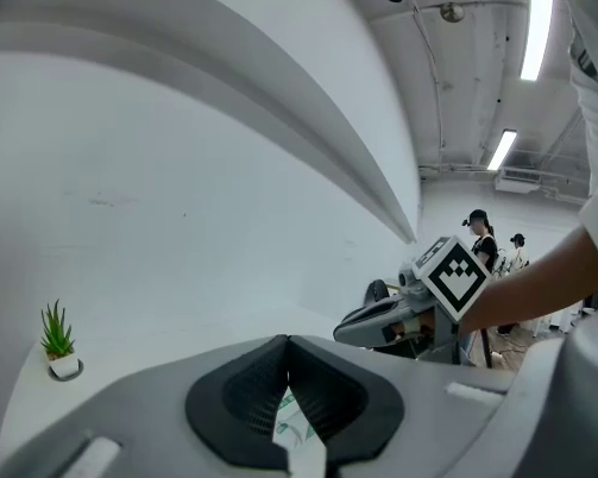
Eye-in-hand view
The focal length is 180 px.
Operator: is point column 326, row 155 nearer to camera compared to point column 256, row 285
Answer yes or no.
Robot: No
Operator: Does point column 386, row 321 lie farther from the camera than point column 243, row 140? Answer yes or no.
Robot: No
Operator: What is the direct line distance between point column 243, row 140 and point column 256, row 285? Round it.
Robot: Just about 44 cm.
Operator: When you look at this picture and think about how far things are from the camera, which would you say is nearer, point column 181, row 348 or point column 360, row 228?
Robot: Point column 181, row 348 sits closer.
